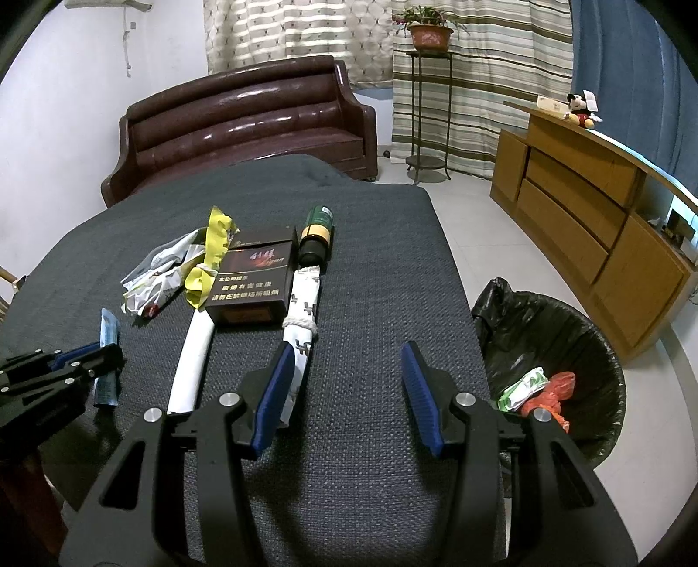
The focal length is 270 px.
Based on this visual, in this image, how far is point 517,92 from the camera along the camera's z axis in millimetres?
1154

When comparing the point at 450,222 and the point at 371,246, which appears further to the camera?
the point at 450,222

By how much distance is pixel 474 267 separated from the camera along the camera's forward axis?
106.1 centimetres

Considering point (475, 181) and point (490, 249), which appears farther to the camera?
point (475, 181)

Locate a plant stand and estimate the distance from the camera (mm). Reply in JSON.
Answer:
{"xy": [430, 109], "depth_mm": 1562}

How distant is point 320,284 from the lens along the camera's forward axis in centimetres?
18.7

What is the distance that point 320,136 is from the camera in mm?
1570

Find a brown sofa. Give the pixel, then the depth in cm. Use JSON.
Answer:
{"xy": [244, 127], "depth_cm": 156.9}

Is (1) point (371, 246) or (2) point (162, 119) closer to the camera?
(1) point (371, 246)

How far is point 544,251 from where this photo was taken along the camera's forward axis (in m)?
1.06

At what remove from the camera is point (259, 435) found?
0.205 feet

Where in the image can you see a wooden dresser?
[589,210]

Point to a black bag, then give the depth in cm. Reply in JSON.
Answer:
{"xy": [567, 332], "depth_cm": 26.8}

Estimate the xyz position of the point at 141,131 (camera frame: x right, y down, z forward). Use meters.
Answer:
(-1.559, -1.130, 1.311)

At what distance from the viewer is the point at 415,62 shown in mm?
1339

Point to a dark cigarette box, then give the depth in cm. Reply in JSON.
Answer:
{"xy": [253, 284], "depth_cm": 16.2}

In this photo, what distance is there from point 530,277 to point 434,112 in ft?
4.35

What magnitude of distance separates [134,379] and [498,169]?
1736mm

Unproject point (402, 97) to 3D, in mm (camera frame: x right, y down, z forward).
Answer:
(405, -1411, 1677)

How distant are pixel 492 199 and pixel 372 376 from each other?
1747 millimetres

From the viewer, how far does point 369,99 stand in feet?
5.88

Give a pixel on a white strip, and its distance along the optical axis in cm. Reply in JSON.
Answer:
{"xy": [192, 362], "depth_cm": 13.5}

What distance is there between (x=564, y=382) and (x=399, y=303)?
0.952 ft
